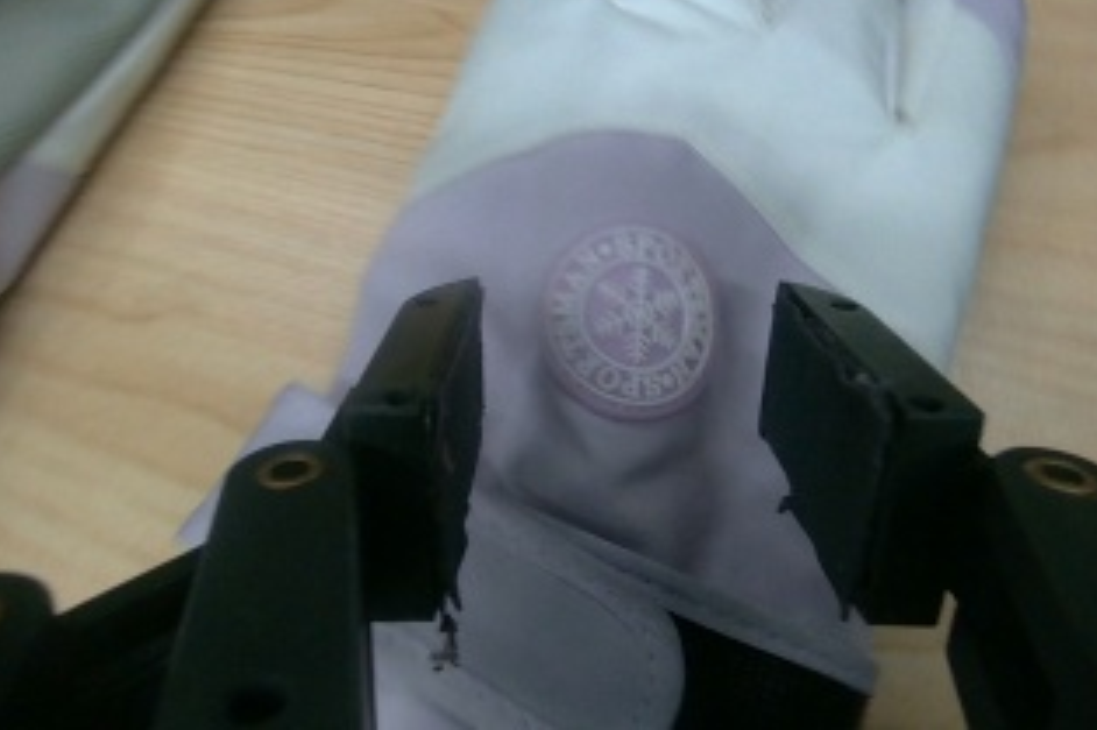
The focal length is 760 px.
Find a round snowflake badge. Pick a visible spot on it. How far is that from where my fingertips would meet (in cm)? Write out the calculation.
Where the fingertips would meet: at (610, 368), depth ≈ 11.2 cm
Round snowflake badge: at (627, 319), depth ≈ 12.5 cm
Ahead = object depth − fingertip depth = 12.5 − 11.2 = 1.3 cm
Right of the fingertips ≈ 0.4 cm
Down from the fingertips ≈ -0.7 cm
Distance = √(ahead² + right² + down²) = √(1.3² + 0.4² + (-0.7)²) = 1.5 cm
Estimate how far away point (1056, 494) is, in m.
0.07
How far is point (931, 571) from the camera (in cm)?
7.5
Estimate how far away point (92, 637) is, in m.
0.06
